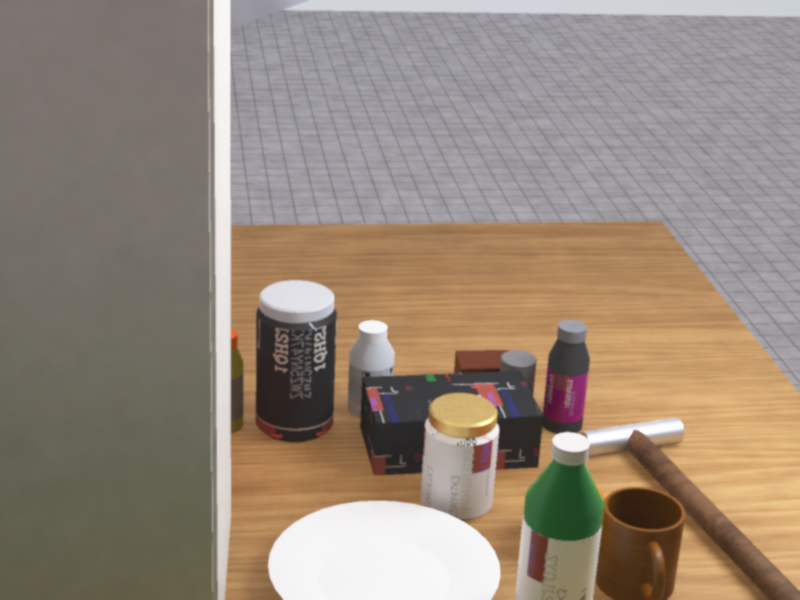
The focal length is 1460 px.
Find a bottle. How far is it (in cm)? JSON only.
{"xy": [566, 379], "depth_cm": 152.4}
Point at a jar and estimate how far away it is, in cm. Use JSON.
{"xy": [295, 361], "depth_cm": 146.5}
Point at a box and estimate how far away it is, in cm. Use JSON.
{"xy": [407, 416], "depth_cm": 144.7}
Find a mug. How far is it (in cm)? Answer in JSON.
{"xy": [637, 550], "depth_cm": 126.2}
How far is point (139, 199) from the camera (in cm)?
98.2
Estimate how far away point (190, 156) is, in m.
0.971
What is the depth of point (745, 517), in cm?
142.3
